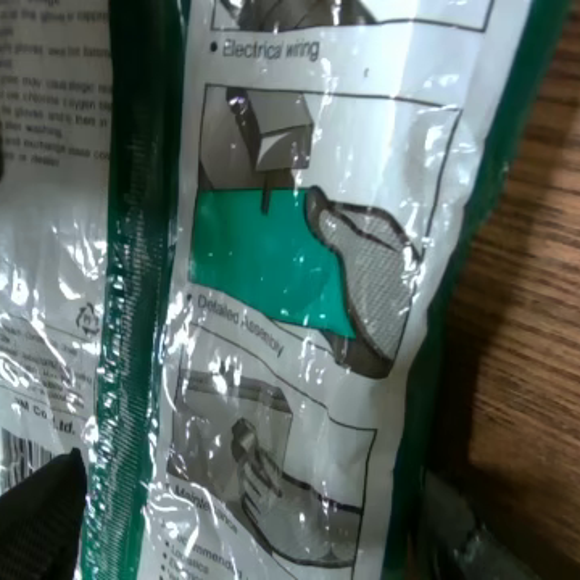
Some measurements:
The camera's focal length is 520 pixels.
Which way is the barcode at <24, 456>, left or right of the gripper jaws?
left
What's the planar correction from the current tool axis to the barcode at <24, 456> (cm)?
left 6.4 cm and down 3.4 cm
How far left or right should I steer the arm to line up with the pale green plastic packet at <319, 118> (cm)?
right 1.1 cm
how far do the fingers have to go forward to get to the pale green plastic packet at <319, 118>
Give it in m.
0.009 m
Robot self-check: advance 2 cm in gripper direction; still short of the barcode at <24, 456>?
yes
